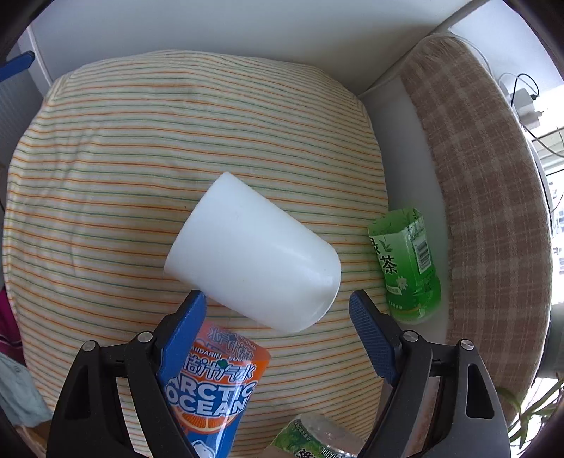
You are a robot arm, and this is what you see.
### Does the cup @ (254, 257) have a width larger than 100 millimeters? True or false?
False

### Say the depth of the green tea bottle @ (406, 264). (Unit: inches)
7 inches

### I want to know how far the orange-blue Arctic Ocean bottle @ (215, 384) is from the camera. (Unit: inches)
4 inches

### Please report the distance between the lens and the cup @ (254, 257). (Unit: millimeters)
102 millimeters

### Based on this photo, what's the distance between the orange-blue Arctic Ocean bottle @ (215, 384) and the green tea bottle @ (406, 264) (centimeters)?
18 centimeters

